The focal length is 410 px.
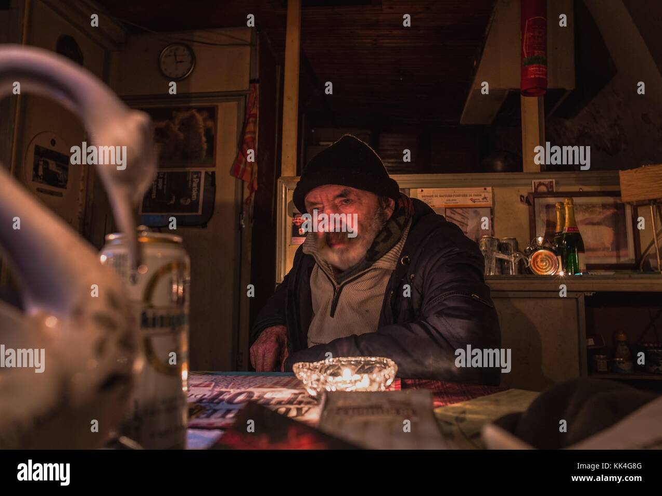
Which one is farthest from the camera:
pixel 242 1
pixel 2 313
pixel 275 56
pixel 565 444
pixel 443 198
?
pixel 275 56

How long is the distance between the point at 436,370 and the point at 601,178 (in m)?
1.88

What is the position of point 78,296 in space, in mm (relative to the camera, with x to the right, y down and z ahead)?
(-173, 33, 280)

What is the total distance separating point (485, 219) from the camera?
7.51 ft

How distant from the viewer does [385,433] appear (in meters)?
0.43

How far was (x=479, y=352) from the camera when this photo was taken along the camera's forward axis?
3.54ft

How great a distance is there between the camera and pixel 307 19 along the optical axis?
3033mm

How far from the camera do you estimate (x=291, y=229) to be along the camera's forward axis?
2388 mm

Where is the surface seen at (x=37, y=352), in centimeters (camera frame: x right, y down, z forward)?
(-19, 7, 26)

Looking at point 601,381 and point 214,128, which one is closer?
point 601,381

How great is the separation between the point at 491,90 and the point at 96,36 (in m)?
3.00

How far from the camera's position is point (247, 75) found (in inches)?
127

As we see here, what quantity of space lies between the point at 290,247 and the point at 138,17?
2.29 m

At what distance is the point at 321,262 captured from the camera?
1676 mm

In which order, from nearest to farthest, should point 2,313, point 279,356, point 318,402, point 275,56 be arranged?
point 2,313 → point 318,402 → point 279,356 → point 275,56

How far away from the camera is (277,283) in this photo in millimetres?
2341

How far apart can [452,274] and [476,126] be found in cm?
408

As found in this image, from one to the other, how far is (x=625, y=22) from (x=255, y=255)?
2816 millimetres

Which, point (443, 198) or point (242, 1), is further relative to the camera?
point (242, 1)

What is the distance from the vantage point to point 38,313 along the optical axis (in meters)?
0.28

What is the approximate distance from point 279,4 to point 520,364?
2786 mm

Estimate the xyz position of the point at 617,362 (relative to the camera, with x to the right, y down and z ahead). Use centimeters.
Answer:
(137, 55, 198)

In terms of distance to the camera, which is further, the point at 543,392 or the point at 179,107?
the point at 179,107
